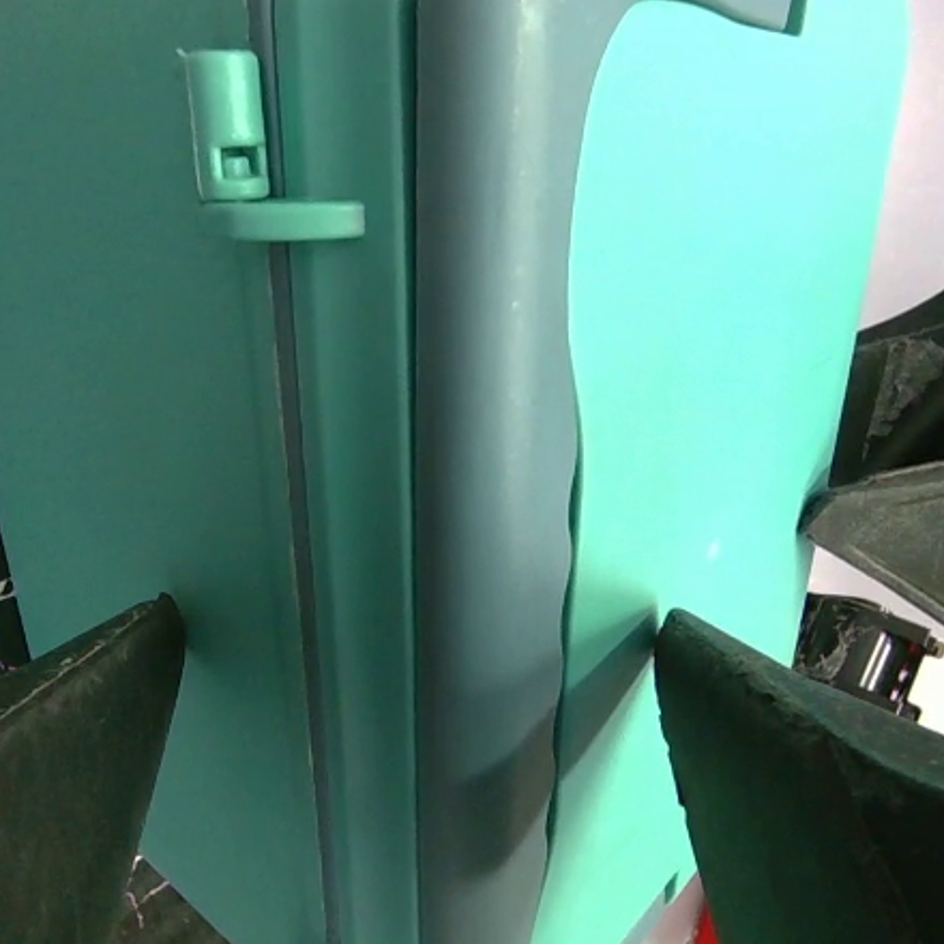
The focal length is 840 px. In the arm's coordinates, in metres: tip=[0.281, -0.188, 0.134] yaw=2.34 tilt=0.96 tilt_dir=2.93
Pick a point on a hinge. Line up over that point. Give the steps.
Hinge: pixel (219, 78)
Spot straight below the gripper: (412, 620)
Offset right in the picture ~ -0.037 m
Offset up in the picture ~ 0.084 m
Picture right, in the arm's axes = (cos(yaw), sin(yaw)) = (cos(2.34), sin(2.34)) = (-0.696, 0.718)
Picture up, in the arm's axes = (-sin(yaw), cos(yaw)) = (-0.718, -0.696)
Move = offset right * picture right + offset up * picture up = -0.037 * (-0.696, 0.718) + 0.084 * (-0.718, -0.696) = (-0.035, -0.085) m
Goal = tip + move = (0.281, -0.188) + (-0.035, -0.085) = (0.246, -0.273) m
Distance to move = sqrt((-0.035)**2 + (-0.085)**2) = 0.092 m
Lined up already (within 0.02 m)? 0.092 >= 0.02, so no
